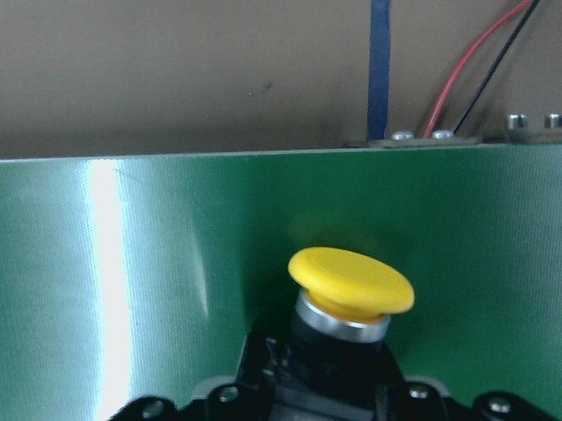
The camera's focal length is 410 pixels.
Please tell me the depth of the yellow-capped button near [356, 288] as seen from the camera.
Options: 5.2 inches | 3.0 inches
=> 5.2 inches
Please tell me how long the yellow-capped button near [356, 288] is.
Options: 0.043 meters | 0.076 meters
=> 0.043 meters
